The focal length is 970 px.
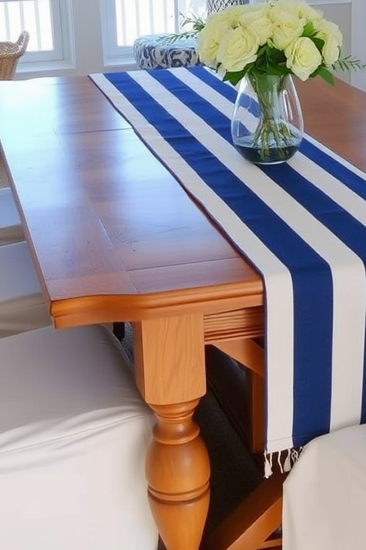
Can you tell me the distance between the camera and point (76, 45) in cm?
519

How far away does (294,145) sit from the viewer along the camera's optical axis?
2.24 meters

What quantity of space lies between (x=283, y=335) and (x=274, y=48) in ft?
2.16

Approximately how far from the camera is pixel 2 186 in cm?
461

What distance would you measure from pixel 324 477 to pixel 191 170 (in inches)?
31.5

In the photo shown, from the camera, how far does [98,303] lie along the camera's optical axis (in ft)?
5.26

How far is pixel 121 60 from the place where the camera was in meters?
5.40

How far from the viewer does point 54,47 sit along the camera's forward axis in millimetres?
5331

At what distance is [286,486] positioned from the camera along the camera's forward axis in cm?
183

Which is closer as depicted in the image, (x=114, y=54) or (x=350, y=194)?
(x=350, y=194)

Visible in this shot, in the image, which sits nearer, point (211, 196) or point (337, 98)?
point (211, 196)

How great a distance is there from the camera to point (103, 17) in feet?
17.3

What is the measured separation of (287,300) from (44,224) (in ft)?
1.80

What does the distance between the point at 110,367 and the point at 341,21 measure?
3.93 m

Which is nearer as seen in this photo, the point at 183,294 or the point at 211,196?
the point at 183,294

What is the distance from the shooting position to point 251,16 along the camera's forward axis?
6.53 feet

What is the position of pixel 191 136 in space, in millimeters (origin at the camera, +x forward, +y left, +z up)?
(2512, -21, 360)

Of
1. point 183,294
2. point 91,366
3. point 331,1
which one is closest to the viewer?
point 183,294

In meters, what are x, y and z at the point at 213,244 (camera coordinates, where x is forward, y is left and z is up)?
(1.81, -0.06, 0.06)

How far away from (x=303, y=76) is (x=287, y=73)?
2.1 inches

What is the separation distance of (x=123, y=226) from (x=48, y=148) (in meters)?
0.64

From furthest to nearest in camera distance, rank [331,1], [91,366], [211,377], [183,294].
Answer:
[331,1], [211,377], [91,366], [183,294]

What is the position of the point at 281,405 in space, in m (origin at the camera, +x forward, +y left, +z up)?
(1.77, -0.18, -0.23)
